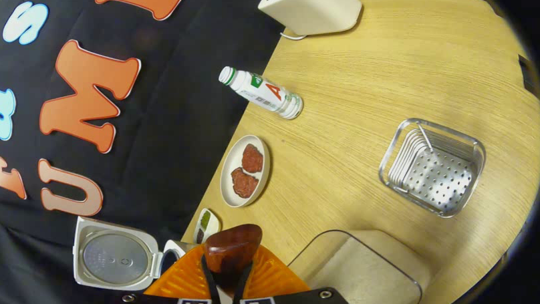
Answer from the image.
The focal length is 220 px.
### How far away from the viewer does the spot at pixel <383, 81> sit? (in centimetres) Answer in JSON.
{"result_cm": 30.8}

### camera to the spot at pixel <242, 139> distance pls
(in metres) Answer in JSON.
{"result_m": 0.613}

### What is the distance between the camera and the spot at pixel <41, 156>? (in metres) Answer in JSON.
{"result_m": 0.457}

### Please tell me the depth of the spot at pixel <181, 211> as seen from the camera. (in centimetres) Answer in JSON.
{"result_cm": 85.8}

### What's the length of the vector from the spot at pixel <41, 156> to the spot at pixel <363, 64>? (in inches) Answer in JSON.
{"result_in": 41.8}

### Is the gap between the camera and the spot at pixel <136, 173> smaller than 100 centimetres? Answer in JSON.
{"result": true}

